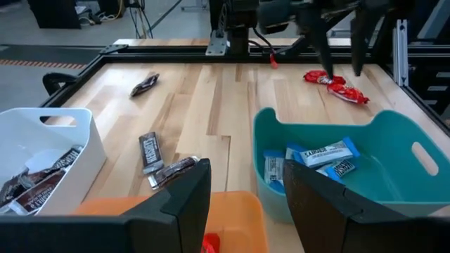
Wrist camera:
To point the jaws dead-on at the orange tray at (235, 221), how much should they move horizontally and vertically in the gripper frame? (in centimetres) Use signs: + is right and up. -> (-0.1, -13.1)
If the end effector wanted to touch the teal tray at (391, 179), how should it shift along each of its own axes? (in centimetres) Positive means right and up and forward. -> (21.0, -11.3, 16.6)
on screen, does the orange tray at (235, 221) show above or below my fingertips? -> below
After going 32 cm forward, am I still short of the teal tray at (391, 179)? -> nope
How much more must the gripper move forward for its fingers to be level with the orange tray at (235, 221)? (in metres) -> 0.109
